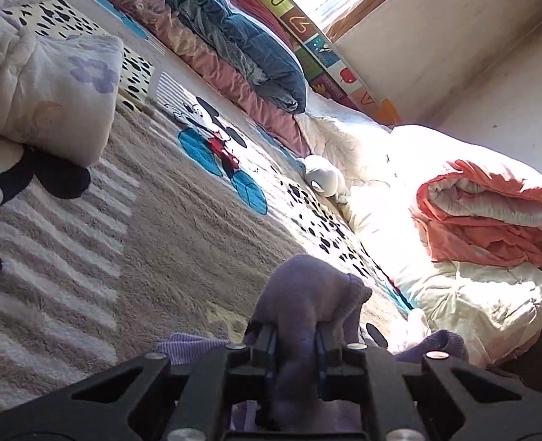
Question: From the spot at pixel <3, 346>, how far is the plush cartoon-print bed blanket located at <136, 242>? Answer in a sentence.
Answer: distance from the spot at pixel <3, 346> to the plush cartoon-print bed blanket located at <136, 242> is roughly 5.7 inches

Question: How much farther than the spot at pixel <10, 102> is the plush cartoon-print bed blanket located at <136, 242> from the camera? Answer in a sentence.
Answer: From the camera, the plush cartoon-print bed blanket located at <136, 242> is more distant than the spot at pixel <10, 102> by 2.6 inches.

Question: How far away from the viewer does the spot at pixel <366, 109> sit? Answer in a sentence.
Answer: In this image, the depth of the spot at pixel <366, 109> is roughly 68.0 inches.

